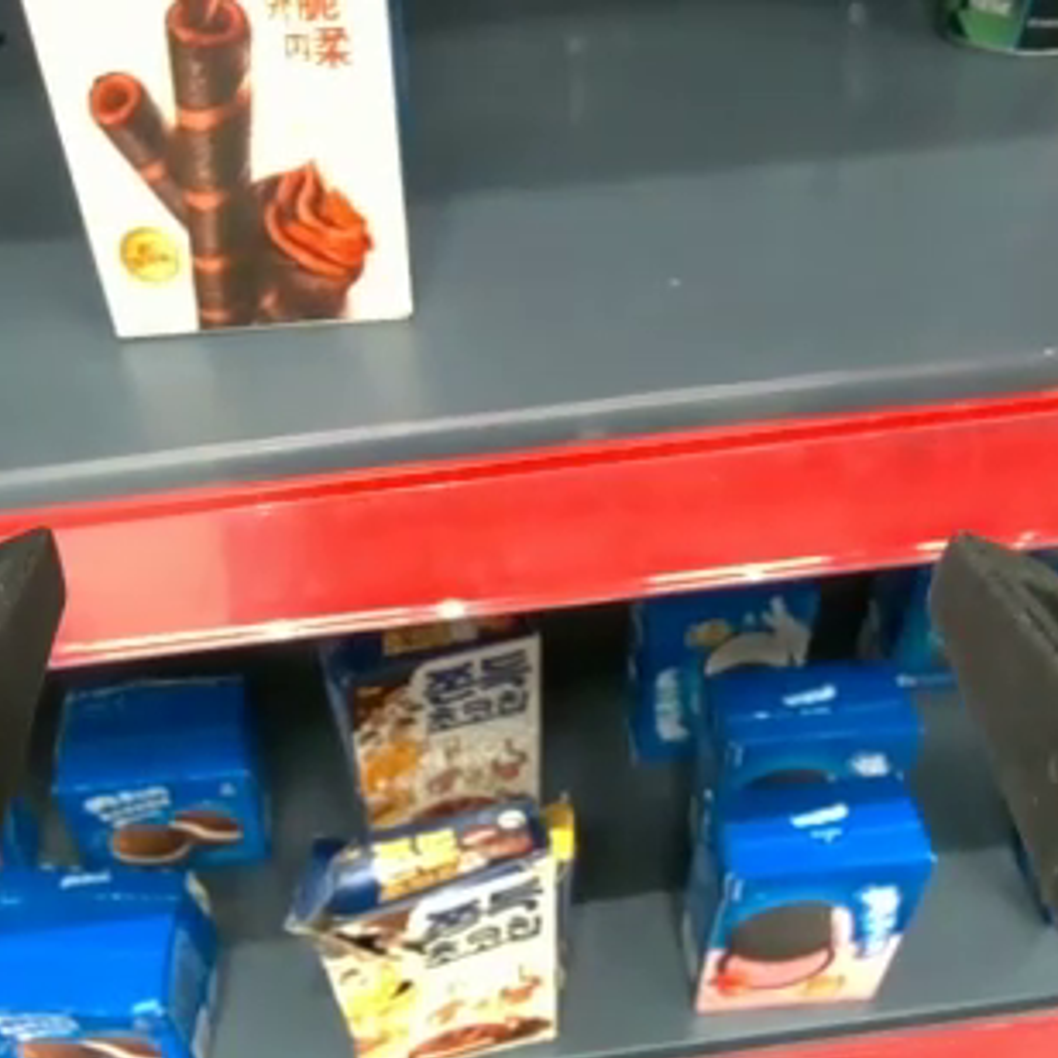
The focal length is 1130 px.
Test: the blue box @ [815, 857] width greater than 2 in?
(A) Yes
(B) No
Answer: (A)
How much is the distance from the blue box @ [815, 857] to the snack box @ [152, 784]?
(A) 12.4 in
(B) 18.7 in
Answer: (A)
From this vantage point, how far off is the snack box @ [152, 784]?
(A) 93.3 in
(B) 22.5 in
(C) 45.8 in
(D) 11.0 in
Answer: (B)
